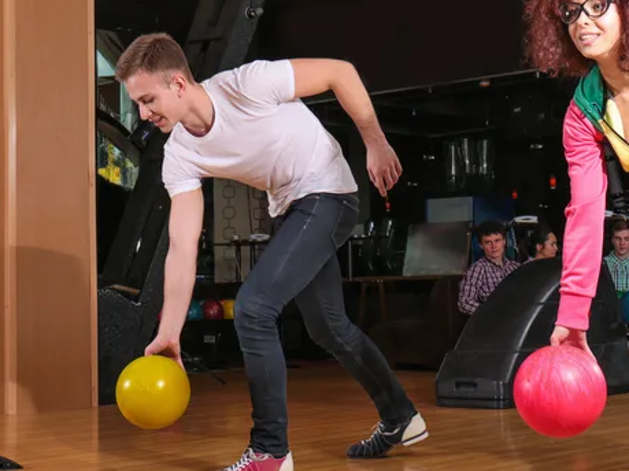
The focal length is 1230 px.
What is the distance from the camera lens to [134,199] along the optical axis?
7419 millimetres

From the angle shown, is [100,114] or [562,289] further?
[100,114]

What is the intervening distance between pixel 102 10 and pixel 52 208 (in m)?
7.13

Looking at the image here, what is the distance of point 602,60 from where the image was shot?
9.30 feet

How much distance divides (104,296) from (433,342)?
3410mm

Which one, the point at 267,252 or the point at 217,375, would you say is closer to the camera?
the point at 267,252

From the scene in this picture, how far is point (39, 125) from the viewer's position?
639cm

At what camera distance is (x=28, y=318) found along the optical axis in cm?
627

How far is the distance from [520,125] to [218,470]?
9608 millimetres

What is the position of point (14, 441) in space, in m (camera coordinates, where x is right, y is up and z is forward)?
(-1.21, -0.83, 5.09)

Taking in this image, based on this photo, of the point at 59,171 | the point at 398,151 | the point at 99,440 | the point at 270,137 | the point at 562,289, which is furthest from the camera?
the point at 398,151

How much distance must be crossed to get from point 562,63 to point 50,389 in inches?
161

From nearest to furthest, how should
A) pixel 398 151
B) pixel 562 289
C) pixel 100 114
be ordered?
pixel 562 289, pixel 100 114, pixel 398 151

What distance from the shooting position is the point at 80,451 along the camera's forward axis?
15.5 feet

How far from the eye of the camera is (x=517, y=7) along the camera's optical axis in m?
10.7

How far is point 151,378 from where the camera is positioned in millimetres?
3912

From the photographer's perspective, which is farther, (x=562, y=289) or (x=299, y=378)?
(x=299, y=378)

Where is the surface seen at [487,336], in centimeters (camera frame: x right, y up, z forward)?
(87, -51, 617)

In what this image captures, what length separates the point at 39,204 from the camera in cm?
636

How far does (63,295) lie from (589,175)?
13.2 feet

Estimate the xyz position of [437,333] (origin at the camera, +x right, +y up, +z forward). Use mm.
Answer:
(951, -755, 9428)

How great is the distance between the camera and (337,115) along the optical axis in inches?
564

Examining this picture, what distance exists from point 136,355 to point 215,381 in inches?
67.3
